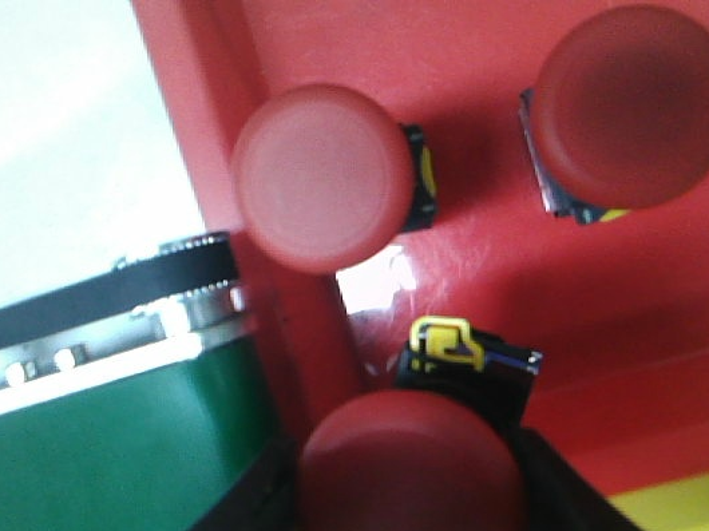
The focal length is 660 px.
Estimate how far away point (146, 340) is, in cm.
15.0
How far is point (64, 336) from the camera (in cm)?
15.5
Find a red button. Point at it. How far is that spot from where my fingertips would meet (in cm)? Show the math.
Where the fingertips would meet: at (414, 486), depth ≈ 11.7 cm
Red button: at (323, 161), depth ≈ 13.3 cm
Ahead = object depth − fingertip depth = 13.3 − 11.7 = 1.6 cm
Right of the fingertips ≈ -1.8 cm
Down from the fingertips ≈ -6.1 cm
Distance = √(ahead² + right² + down²) = √(1.6² + (-1.8)² + (-6.1)²) = 6.6 cm
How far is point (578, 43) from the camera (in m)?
0.127
